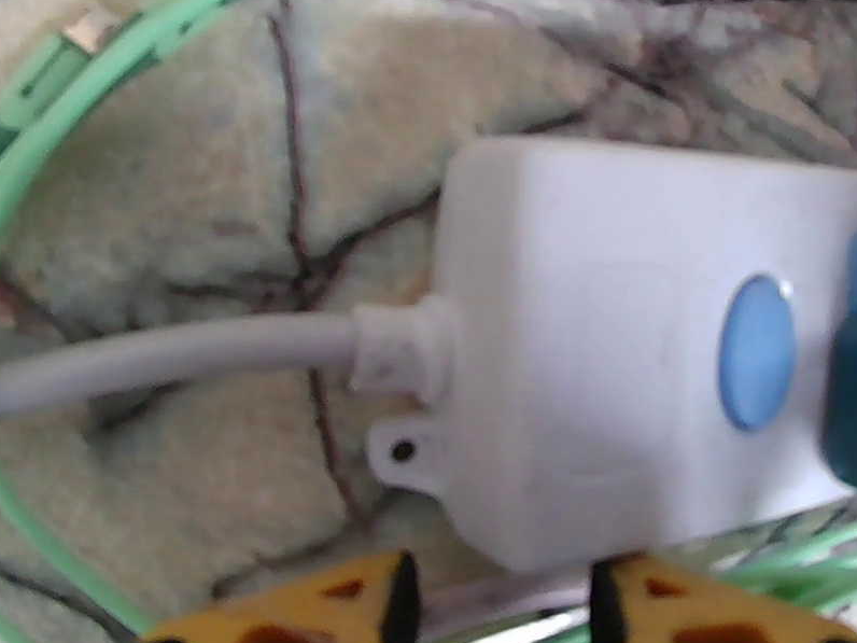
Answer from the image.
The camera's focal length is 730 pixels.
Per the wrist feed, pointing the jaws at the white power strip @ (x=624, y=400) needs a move up.
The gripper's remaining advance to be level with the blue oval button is 0.7 cm.
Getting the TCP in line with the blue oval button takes 3.7 cm to the right and 3.0 cm up.
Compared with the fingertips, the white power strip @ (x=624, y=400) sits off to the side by 1.8 cm to the right.
